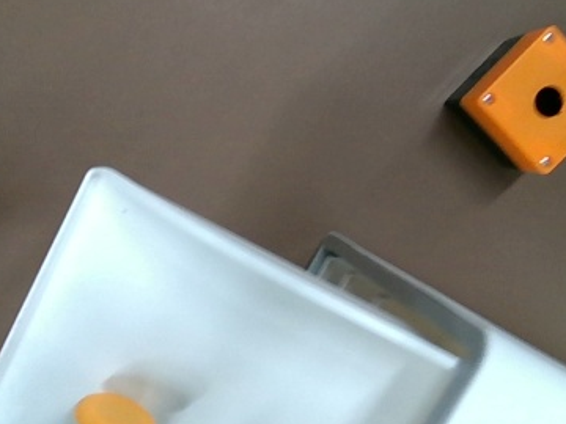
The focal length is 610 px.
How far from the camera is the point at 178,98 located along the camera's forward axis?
0.48m

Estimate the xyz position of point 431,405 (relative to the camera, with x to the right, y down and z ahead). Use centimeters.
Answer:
(6.4, 8.4, 26.4)

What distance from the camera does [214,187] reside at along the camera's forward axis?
0.49 metres

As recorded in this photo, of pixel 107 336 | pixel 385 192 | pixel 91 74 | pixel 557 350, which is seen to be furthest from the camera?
pixel 557 350

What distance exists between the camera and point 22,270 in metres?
0.48

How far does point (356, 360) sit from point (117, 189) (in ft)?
0.46

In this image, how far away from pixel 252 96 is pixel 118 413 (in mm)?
292

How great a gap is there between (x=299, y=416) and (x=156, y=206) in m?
0.12

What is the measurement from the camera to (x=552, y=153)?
45.5cm

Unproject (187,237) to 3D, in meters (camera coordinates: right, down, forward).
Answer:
(-0.044, 0.012, 0.276)

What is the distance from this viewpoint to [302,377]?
29.1 centimetres

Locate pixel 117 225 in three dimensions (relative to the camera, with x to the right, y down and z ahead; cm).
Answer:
(-7.5, 0.6, 26.9)

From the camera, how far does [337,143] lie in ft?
1.64

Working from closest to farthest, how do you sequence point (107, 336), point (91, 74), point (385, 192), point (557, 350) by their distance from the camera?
point (107, 336) < point (91, 74) < point (385, 192) < point (557, 350)

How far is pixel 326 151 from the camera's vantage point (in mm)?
499

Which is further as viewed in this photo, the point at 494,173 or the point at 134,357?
the point at 494,173

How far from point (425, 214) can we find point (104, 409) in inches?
13.08

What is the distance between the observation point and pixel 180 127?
482 mm

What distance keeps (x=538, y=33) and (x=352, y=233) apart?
0.20m

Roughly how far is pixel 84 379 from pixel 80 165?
0.24 metres

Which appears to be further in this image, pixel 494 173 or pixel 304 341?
pixel 494 173

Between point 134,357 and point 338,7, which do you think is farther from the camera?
point 338,7

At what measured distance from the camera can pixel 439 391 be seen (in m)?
0.26
